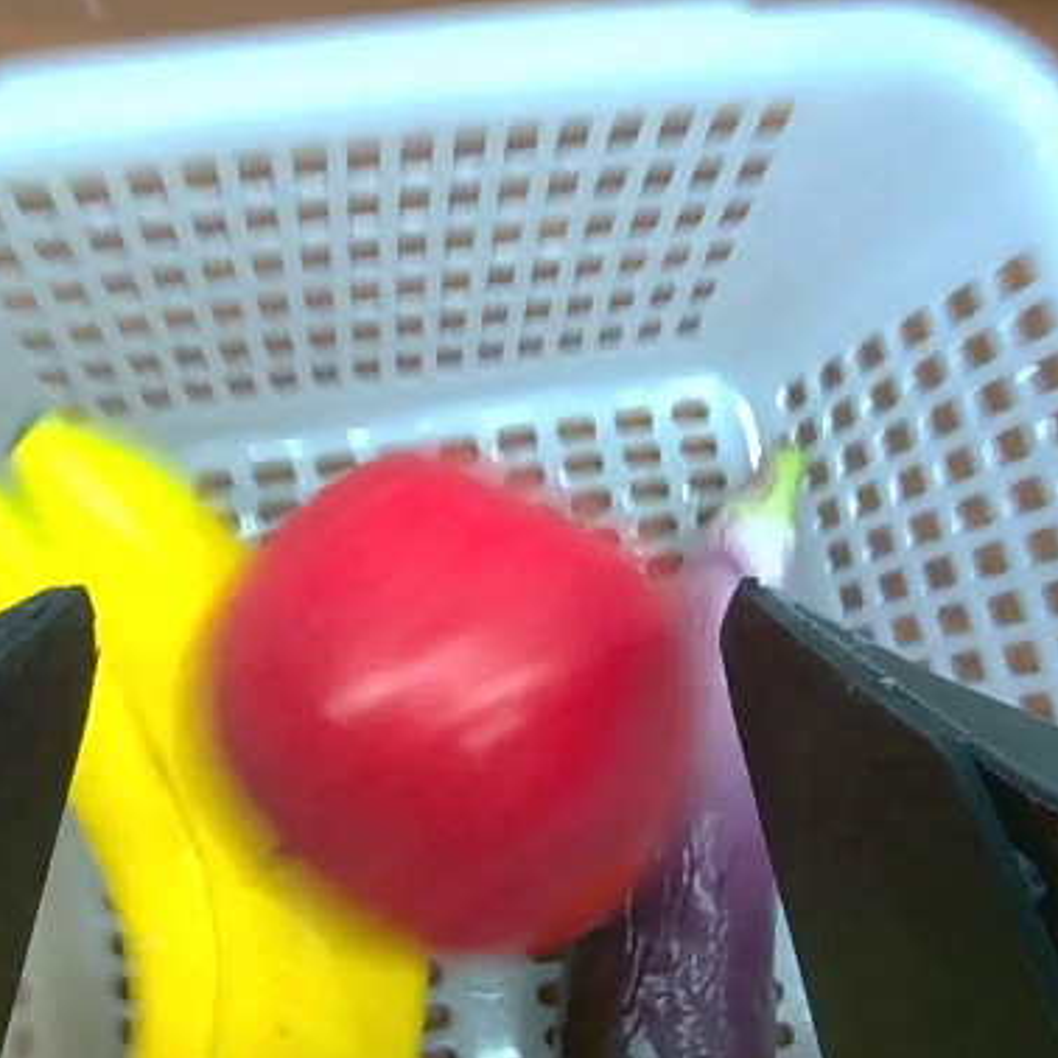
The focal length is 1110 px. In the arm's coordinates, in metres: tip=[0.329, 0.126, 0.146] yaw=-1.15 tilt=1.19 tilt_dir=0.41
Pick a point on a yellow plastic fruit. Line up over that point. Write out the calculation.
Yellow plastic fruit: pixel (275, 1000)
Spot straight below the gripper: (401, 625)
Offset right in the image ≈ -0.020 m
Offset up in the image ≈ -0.058 m
Image right, in the arm's axes = (cos(yaw), sin(yaw)) = (cos(-1.15), sin(-1.15)) = (0.408, -0.913)
Image up, in the arm's axes = (-sin(yaw), cos(yaw)) = (0.913, 0.408)
Move = offset right · image right + offset up · image up = -0.020 · (0.408, -0.913) + (-0.058) · (0.913, 0.408) = (-0.061, -0.005) m
Target = tip + move = (0.329, 0.126) + (-0.061, -0.005) = (0.268, 0.121) m
Length of the move = √((-0.061)² + (-0.005)²) = 0.061 m
Lined up to begin with (within 0.02 m)? 0.061 ≥ 0.02, so no
